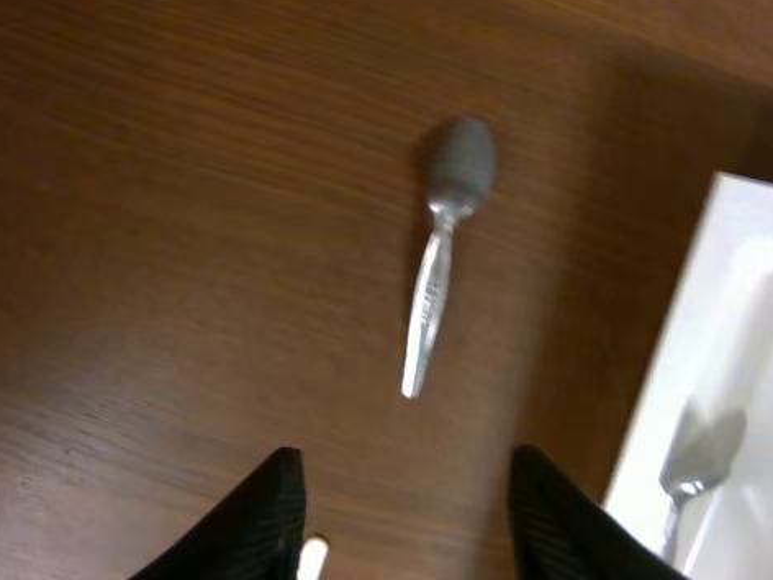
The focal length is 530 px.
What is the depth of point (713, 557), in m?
0.26
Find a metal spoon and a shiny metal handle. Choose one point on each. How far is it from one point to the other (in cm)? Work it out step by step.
Metal spoon: at (465, 156), depth: about 22.3 cm
Shiny metal handle: at (433, 277), depth: about 23.9 cm
Difference in the image plane: about 5.2 cm
Depth difference = 23.9 - 22.3 = 1.6 cm
Distance = sqrt(difference in the image plane^2 + depth difference^2) = sqrt(5.2^2 + 1.6^2) = 5.4 cm
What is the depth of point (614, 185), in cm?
23.6
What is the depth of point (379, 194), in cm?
23.7
